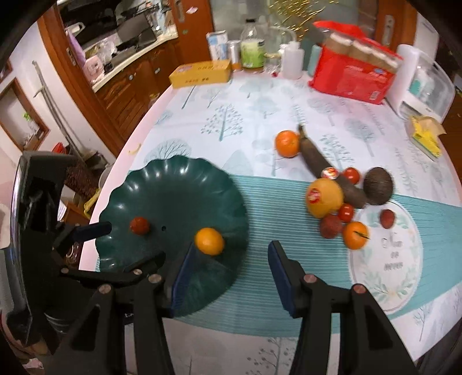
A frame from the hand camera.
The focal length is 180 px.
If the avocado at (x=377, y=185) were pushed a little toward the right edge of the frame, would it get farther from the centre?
yes
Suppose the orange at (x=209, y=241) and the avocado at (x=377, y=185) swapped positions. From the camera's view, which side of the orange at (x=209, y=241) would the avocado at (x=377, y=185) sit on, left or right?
left
